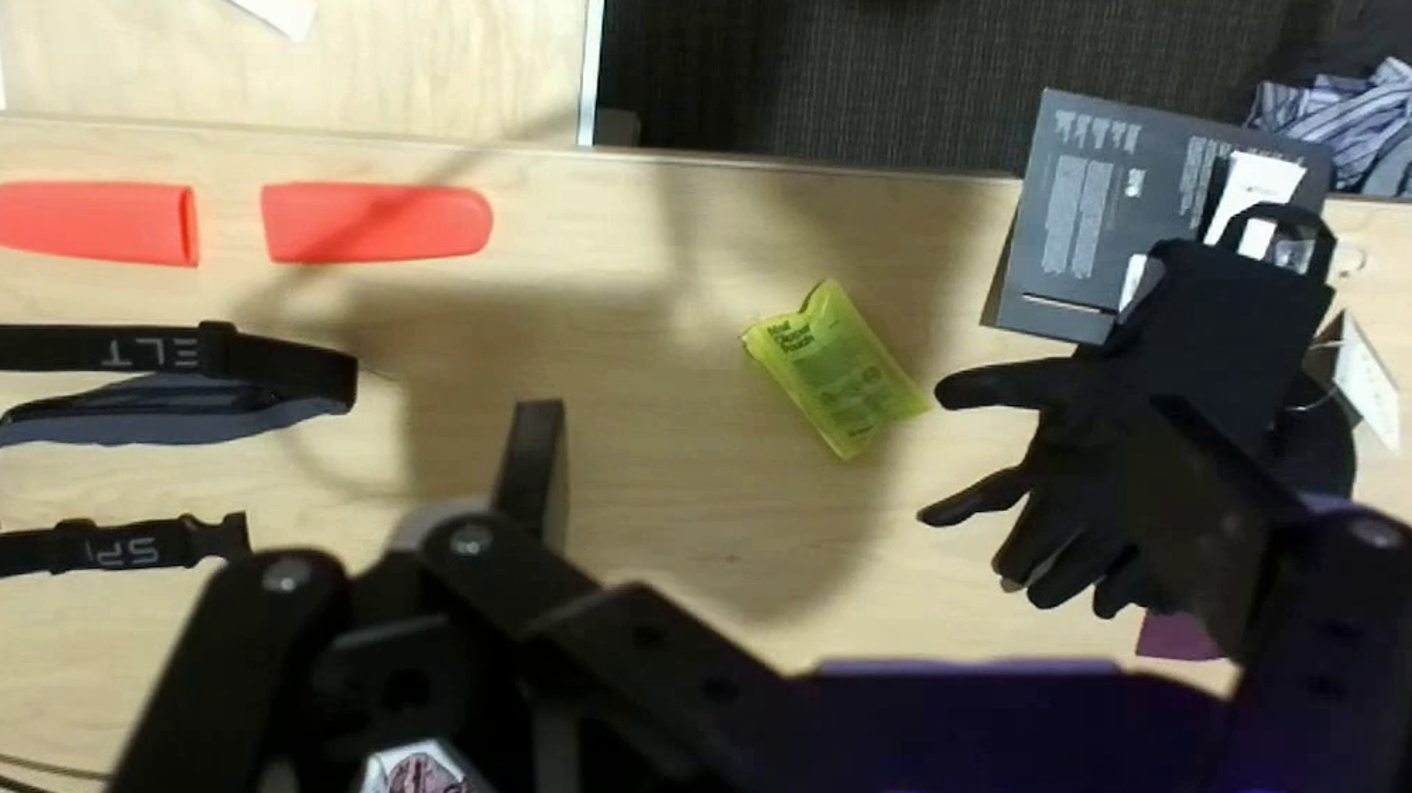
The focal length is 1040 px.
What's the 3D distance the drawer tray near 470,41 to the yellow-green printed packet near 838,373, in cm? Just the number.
27.9
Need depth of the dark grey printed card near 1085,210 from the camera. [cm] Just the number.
53.9
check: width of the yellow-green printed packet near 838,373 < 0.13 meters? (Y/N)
Y
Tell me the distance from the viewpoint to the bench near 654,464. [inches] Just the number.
23.7
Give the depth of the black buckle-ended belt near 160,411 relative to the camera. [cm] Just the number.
56.3
